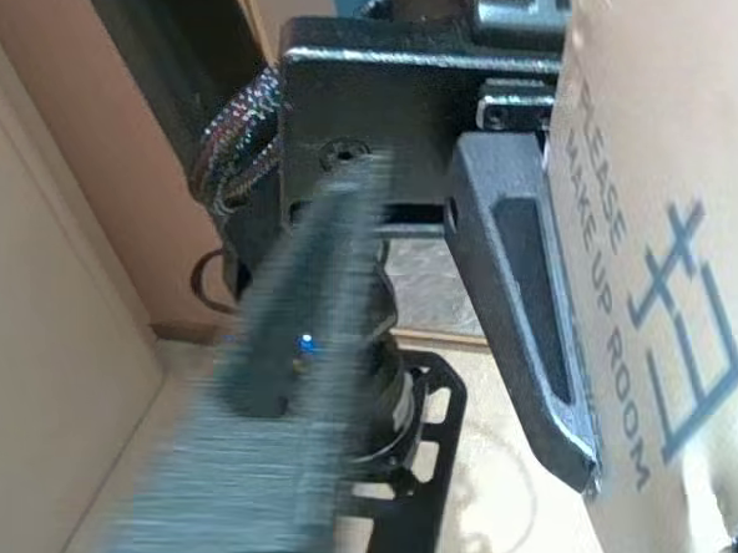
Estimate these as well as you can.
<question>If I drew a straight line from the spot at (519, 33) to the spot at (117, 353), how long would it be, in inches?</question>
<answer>~46.8 in</answer>
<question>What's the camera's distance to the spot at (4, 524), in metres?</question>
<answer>~1.127 m</answer>
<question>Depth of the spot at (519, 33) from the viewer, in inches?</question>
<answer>~7.2 in</answer>
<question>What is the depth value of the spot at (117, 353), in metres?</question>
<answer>~1.283 m</answer>
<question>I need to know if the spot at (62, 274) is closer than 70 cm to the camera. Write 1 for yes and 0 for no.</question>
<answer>0</answer>
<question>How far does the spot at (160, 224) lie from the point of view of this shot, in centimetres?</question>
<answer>~122.2 cm</answer>
